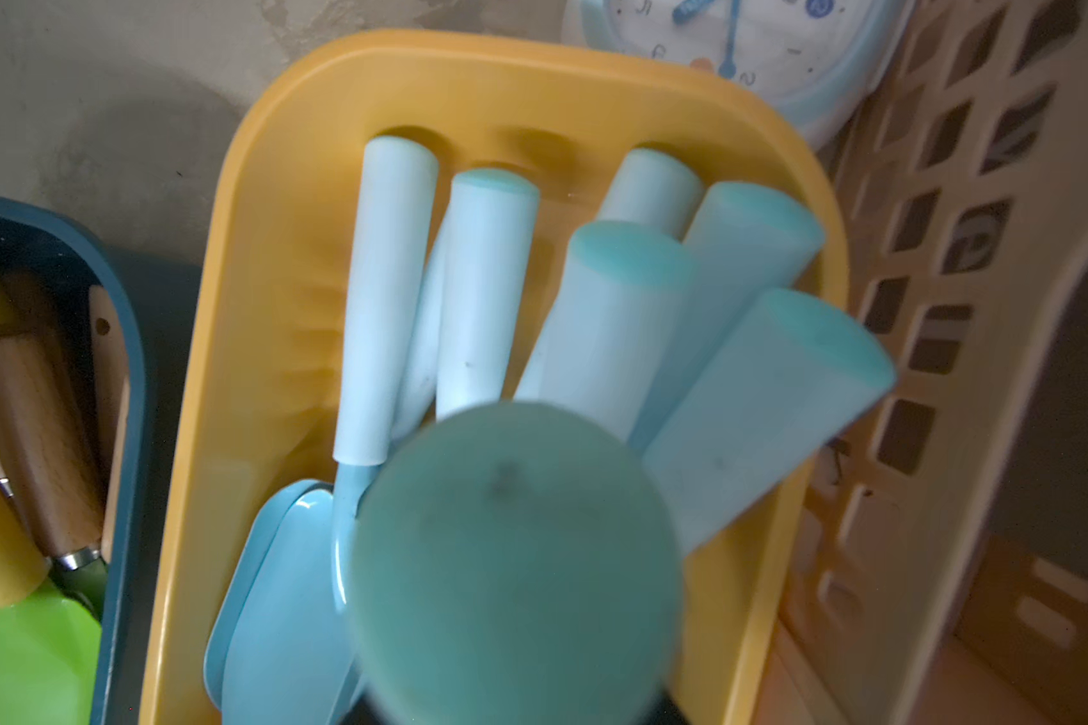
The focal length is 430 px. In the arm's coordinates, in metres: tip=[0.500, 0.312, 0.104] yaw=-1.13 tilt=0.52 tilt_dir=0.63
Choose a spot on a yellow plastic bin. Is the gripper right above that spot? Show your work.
Yellow plastic bin: pixel (541, 110)
Spot straight below the gripper: (535, 479)
Error right in the picture ~ 0.005 m
Error up in the picture ~ 0.112 m
Picture right, in the arm's axes = (cos(yaw), sin(yaw)) = (cos(-1.13), sin(-1.13)) = (0.427, -0.904)
Picture up, in the arm's axes = (-sin(yaw), cos(yaw)) = (0.904, 0.427)
Move = error right * picture right + error up * picture up = 0.005 * (0.427, -0.904) + 0.112 * (0.904, 0.427) = (0.103, 0.043) m
New position = tip + move = (0.500, 0.312) + (0.103, 0.043) = (0.603, 0.355) m
Distance to move = sqrt(0.103**2 + 0.043**2) = 0.112 m
Lined up (within 0.02 m)? 0.112 >= 0.02, so no
